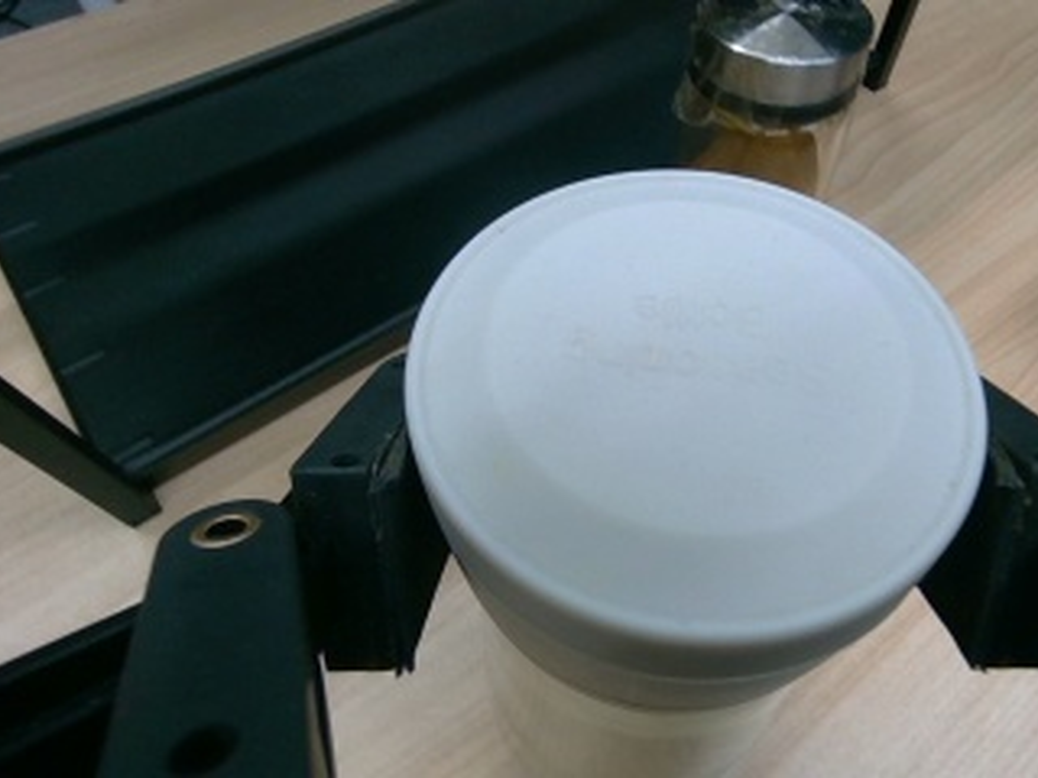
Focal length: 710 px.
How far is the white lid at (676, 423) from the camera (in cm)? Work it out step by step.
True span ~ 6.2 cm
Endpoints: (410, 423), (984, 423)
Apparent span = 984 - 410 = 574 px
Depth = focal length * true span / apparent span = 710 * 6.2 / 574 = 7.7 cm
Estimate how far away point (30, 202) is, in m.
0.299
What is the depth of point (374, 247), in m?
0.284
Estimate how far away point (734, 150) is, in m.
0.235
